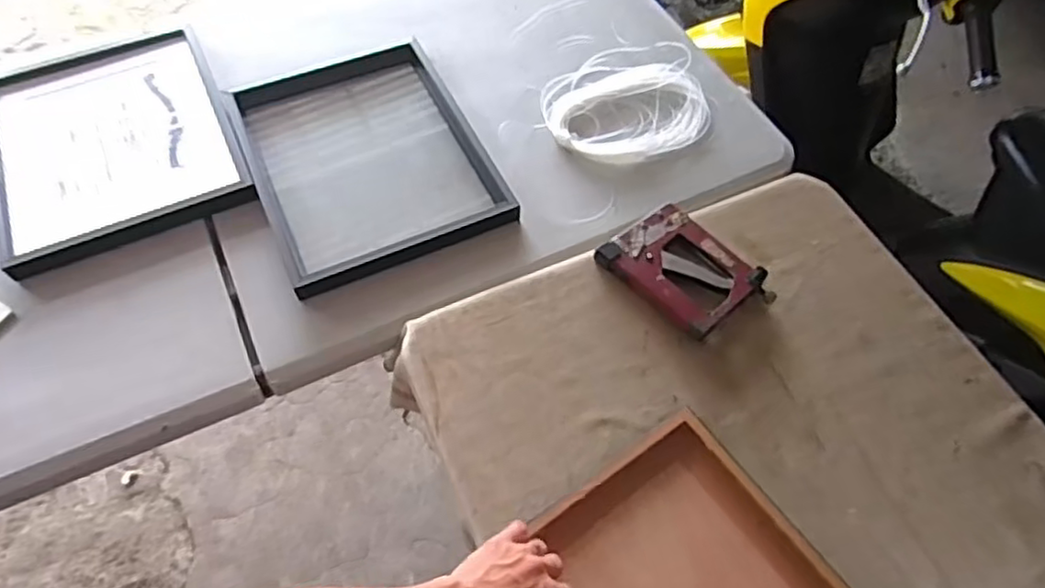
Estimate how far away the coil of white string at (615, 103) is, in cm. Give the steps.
Edges: (540, 104), (708, 104)
Actual size ≈ 25.0 cm
Size in pixels = 708 − 540 = 168 px
Focal length ≈ 670 px
Distance = focal length × actual size ÷ size in pixels = 670 × 25.0 ÷ 168 = 99.7 cm
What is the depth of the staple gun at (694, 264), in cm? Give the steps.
Edges: (653, 212), (769, 302)
Actual size ≈ 17.8 cm
Size in pixels = √((769 − 653)² + (302 − 212)²) = 147 px
Distance = focal length × actual size ÷ size in pixels = 670 × 17.8 ÷ 147 = 81.1 cm
